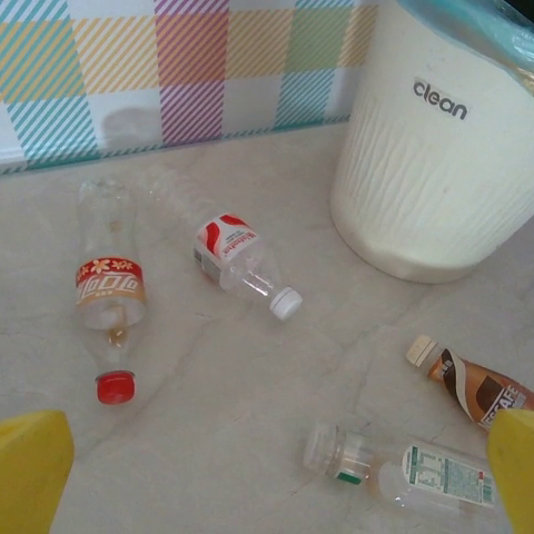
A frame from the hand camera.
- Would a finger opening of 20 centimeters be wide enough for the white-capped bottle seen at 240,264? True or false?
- true
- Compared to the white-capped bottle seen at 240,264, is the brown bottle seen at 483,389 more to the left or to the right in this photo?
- right
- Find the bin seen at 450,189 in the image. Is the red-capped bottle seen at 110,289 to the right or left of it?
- left
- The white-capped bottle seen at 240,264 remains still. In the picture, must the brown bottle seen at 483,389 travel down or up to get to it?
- up
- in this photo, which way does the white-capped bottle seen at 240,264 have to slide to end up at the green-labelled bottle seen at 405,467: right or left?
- right
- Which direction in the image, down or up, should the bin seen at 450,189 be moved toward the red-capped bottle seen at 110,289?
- down
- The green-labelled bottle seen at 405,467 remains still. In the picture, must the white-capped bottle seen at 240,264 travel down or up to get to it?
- down
